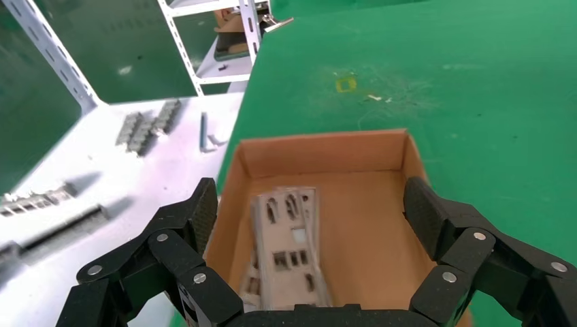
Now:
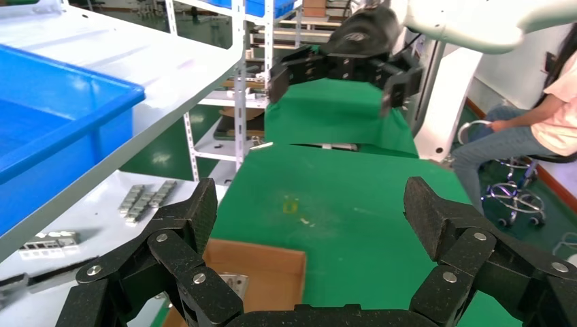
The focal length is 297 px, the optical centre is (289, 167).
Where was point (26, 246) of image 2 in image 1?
[11, 211]
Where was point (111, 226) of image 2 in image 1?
[111, 168]
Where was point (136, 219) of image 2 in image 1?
[139, 154]
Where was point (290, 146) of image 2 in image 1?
[319, 16]
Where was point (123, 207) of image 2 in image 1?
[120, 142]
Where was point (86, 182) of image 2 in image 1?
out of view
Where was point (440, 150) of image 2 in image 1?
hidden
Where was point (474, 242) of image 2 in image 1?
on the gripper
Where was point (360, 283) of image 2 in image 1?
[503, 164]
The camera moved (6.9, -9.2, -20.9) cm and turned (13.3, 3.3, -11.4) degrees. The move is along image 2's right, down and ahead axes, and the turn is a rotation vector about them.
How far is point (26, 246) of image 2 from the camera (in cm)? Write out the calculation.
In image 1: (11, 211)
Lens distortion: small
With the camera's turn undone = (11, 211) rotated by (-13.3, -3.3, 11.4) degrees = (-47, 224)
Parallax in x = -47 - 26 = -73 px
Pixels from centre = -47 - 289 = -336 px
Depth = (focal length * move right - pixels from centre * move ahead) / parallax = (297 * 6.9 - (-336) * (-20.9)) / (-73) = (2049.3 - 7022.4) / (-73) = -4973.1 / (-73) = 68.1 cm
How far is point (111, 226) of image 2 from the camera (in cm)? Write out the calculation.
In image 1: (111, 168)
Lens distortion: small
With the camera's turn undone = (111, 168) rotated by (-13.3, -3.3, 11.4) degrees = (81, 200)
Parallax in x = 81 - 111 = -30 px
Pixels from centre = 81 - 289 = -208 px
Depth = (focal length * move right - pixels from centre * move ahead) / parallax = (297 * 6.9 - (-208) * (-20.9)) / (-30) = (2049.3 - 4347.2) / (-30) = -2297.9 / (-30) = 76.6 cm
